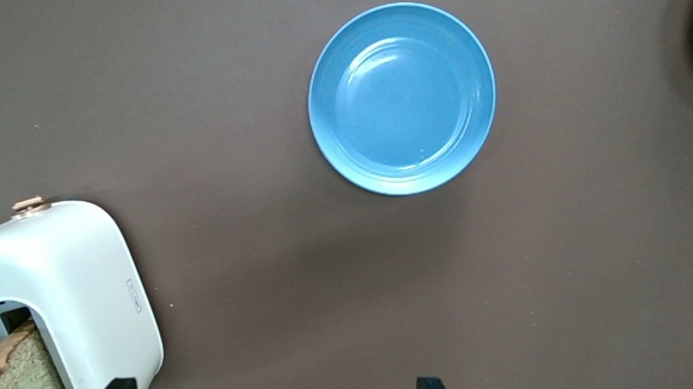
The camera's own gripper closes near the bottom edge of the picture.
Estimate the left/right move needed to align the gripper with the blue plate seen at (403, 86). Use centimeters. right: 11.2
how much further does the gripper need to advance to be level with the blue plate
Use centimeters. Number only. 35.9
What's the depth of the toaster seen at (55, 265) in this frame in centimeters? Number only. 38.8
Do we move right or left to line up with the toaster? left
